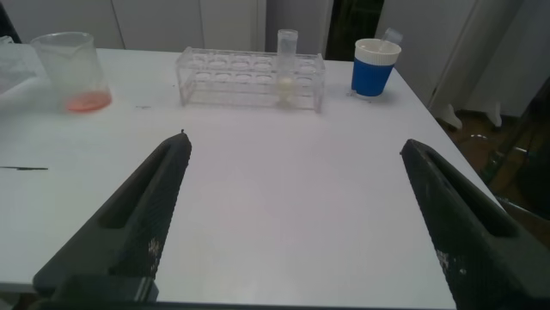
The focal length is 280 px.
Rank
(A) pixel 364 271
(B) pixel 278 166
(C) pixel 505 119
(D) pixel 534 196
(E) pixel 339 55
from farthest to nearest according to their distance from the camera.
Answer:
(E) pixel 339 55
(C) pixel 505 119
(D) pixel 534 196
(B) pixel 278 166
(A) pixel 364 271

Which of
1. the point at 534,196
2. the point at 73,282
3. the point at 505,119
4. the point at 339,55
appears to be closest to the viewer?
the point at 73,282

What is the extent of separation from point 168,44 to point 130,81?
3.066ft

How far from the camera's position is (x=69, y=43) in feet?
1.344

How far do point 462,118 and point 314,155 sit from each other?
1.831 metres

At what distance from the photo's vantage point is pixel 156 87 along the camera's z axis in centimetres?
51.9

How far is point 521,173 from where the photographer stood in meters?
1.280

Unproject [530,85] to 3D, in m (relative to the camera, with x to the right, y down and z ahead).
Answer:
(1.531, -0.428, 1.639)

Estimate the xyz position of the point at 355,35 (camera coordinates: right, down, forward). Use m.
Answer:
(0.740, -1.094, 2.490)

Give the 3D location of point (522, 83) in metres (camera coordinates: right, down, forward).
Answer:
(1.490, -0.445, 1.643)

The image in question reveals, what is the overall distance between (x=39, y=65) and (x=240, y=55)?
0.437 m

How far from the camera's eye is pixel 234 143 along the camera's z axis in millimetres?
398

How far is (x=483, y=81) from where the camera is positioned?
1687mm

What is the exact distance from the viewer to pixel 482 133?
1.667 metres

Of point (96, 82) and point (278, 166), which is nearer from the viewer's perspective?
point (278, 166)

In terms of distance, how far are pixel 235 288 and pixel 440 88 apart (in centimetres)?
164.7

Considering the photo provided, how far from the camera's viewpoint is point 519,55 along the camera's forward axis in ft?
5.138

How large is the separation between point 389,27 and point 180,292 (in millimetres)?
1550

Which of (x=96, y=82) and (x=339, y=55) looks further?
(x=339, y=55)

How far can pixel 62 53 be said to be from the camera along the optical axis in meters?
0.383

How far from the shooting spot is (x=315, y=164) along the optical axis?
1.216ft

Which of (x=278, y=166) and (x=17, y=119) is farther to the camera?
(x=17, y=119)

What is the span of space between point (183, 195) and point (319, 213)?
0.156 meters
